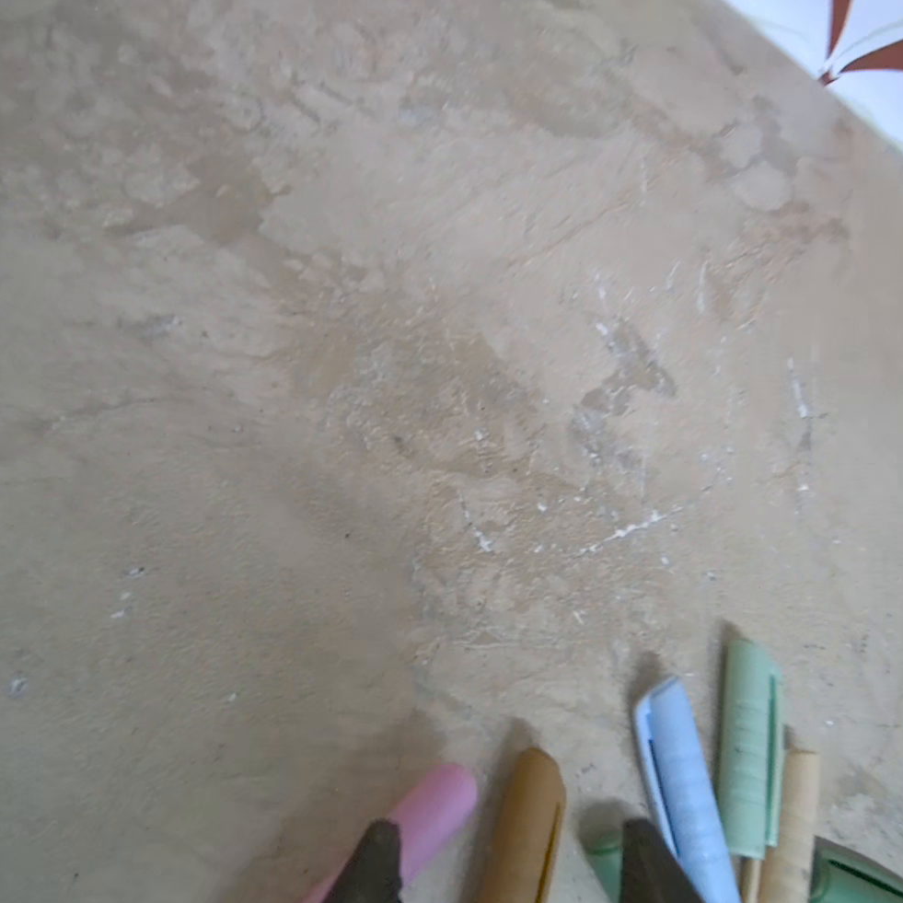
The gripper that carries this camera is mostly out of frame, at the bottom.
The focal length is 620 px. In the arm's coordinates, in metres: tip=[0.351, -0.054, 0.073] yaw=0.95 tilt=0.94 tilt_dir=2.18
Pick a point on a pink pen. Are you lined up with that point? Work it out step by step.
Pink pen: at (432, 811)
Going straight down, the gripper lands at: (411, 842)
Offset right in the image ~ 0.005 m
Offset up in the image ~ 0.006 m
Image right, in the arm's axes = (cos(yaw), sin(yaw)) = (cos(0.95), sin(0.95)) = (0.582, 0.813)
Image up, in the arm's axes = (-sin(yaw), cos(yaw)) = (-0.813, 0.582)
Move = offset right * image right + offset up * image up = 0.005 * (0.582, 0.813) + 0.006 * (-0.813, 0.582) = (-0.002, 0.008) m
Goal = tip + move = (0.351, -0.054) + (-0.002, 0.008) = (0.349, -0.046) m
Distance to move = sqrt((-0.002)**2 + 0.008**2) = 0.008 m
Lined up (within 0.02 m)? 0.008 < 0.02, so yes
